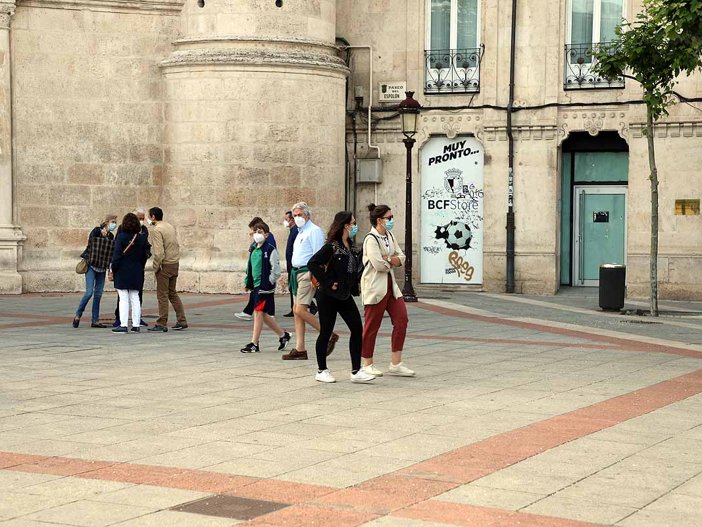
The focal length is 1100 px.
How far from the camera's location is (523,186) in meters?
23.2

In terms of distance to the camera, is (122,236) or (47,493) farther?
(122,236)

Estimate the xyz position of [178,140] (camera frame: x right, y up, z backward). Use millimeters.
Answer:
(-3522, 2507, -22377)

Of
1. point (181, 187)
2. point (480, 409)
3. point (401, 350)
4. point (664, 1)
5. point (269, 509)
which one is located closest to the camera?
point (269, 509)

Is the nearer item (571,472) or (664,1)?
(571,472)

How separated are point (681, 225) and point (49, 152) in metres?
12.8

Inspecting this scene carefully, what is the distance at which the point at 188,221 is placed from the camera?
2219cm

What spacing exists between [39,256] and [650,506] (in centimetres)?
1801

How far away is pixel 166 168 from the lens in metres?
22.8

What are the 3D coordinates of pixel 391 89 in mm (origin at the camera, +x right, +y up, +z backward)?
(880, 3800, -24019)

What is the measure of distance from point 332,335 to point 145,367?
2.03m

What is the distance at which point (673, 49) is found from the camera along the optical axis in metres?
16.4

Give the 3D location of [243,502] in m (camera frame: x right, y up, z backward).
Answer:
(-0.59, -1.31, -5.98)

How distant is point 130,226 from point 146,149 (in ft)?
26.4

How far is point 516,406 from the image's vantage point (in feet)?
30.1

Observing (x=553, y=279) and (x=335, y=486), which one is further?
(x=553, y=279)

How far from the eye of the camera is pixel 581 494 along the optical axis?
6173 mm

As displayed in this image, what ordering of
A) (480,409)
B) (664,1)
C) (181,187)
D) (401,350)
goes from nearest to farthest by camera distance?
(480,409) → (401,350) → (664,1) → (181,187)

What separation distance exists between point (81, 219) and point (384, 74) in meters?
7.27

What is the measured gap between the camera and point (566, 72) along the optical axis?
906 inches

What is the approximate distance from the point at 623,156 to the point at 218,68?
343 inches

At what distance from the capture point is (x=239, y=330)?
1556 centimetres

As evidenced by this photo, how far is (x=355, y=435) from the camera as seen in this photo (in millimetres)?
7860
